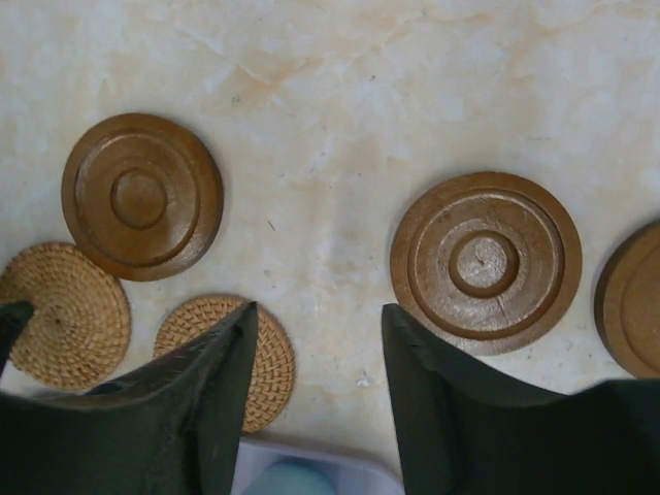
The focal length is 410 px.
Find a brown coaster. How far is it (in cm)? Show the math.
Location: (487, 253)
Opposite edges: (417, 200), (559, 319)
Size in the image = √((559 - 417)² + (319 - 200)²) = 185 px
Actual size ≈ 10.9 cm
Distance = focal length · actual size / size in the image = 410 · 10.9 / 185 = 24.2 cm
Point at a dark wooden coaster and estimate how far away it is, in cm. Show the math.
Location: (626, 308)
Opposite edges: (627, 239), (627, 370)
Size in the image = 370 - 239 = 131 px
Actual size ≈ 7.7 cm
Distance = focal length · actual size / size in the image = 410 · 7.7 / 131 = 24.1 cm
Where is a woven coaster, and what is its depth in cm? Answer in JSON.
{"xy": [273, 371], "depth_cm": 26.8}
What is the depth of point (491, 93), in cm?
23.5
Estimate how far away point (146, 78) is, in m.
0.260
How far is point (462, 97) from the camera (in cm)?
23.7
